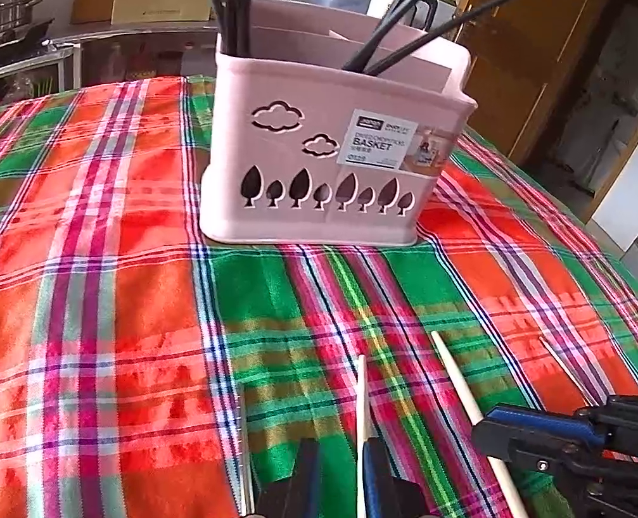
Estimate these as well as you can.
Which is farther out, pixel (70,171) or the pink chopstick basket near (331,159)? Pixel (70,171)
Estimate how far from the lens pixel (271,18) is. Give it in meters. ~0.226 metres
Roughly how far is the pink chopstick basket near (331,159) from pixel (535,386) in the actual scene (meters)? ~0.174 metres
